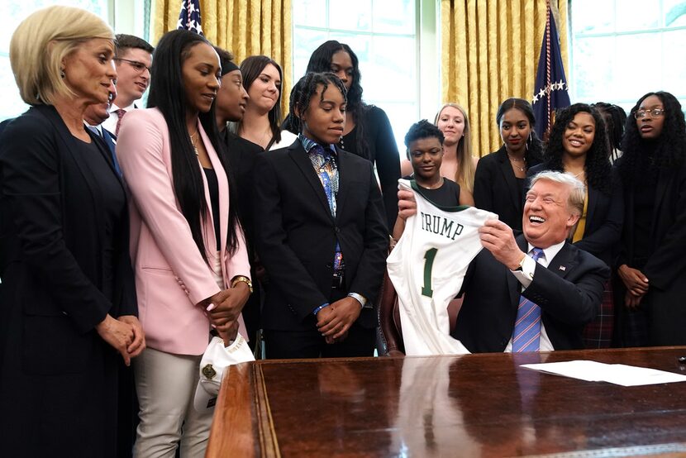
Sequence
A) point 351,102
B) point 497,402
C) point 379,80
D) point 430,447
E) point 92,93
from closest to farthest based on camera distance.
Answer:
point 430,447, point 497,402, point 92,93, point 351,102, point 379,80

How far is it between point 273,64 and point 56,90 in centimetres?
153

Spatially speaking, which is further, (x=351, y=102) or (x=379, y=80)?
(x=379, y=80)

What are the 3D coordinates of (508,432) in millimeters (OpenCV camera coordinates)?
(272, 334, 1103)

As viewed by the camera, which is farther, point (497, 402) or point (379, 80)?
point (379, 80)

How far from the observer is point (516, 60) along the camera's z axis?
6891 mm

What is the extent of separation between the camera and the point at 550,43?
20.0 feet

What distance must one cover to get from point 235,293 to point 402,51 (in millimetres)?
5538

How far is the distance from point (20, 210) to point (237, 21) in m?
4.46

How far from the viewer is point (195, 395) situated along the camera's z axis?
210 centimetres

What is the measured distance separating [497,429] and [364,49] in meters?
6.46

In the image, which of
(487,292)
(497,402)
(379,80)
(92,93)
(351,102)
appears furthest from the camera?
(379,80)

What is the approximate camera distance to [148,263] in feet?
7.34

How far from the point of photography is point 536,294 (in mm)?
2295

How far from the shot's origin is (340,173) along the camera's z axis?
2789 millimetres

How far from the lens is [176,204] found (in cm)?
228

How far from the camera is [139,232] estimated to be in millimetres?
2303

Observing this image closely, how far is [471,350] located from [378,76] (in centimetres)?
517

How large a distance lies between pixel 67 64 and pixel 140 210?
51 centimetres

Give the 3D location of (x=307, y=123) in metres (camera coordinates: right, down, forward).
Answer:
(-0.15, -0.45, 2.86)

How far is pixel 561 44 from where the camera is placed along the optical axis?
6.94 meters

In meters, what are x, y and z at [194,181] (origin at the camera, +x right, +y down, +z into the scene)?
(-0.51, -0.16, 2.31)

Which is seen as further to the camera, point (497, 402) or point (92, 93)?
point (92, 93)
